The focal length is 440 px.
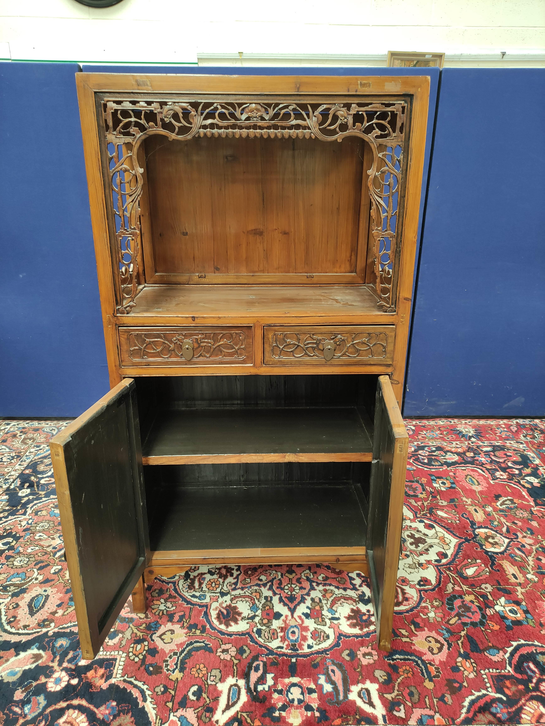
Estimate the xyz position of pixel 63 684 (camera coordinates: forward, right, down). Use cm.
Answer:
(133, -63, 97)

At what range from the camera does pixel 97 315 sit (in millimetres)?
2684

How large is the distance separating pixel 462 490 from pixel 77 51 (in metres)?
3.70

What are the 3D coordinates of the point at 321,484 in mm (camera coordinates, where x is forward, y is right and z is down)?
(2031, 226, 559)

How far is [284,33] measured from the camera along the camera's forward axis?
3000 millimetres

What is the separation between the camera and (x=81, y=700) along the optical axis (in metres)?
1.29

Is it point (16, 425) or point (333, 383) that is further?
point (16, 425)

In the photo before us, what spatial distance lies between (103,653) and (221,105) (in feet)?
5.76

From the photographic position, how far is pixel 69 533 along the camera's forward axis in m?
1.08

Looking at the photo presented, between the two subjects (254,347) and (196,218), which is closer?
(254,347)

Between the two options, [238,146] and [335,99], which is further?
[238,146]

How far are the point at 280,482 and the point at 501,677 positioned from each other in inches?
40.9

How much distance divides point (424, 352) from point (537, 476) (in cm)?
94

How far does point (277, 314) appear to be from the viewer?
144 centimetres

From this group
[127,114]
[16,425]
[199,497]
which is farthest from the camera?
[16,425]

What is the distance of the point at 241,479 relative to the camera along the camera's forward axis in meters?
2.03

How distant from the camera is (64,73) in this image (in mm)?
2268

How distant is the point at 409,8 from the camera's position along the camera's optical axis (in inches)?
119

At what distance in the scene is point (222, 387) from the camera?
1.97 metres

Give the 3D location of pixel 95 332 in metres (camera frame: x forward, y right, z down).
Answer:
(2.74, -1.10, -0.19)

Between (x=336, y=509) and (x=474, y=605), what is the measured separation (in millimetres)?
593

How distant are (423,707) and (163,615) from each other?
0.89 m

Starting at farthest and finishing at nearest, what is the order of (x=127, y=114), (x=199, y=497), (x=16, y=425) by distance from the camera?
(x=16, y=425)
(x=199, y=497)
(x=127, y=114)
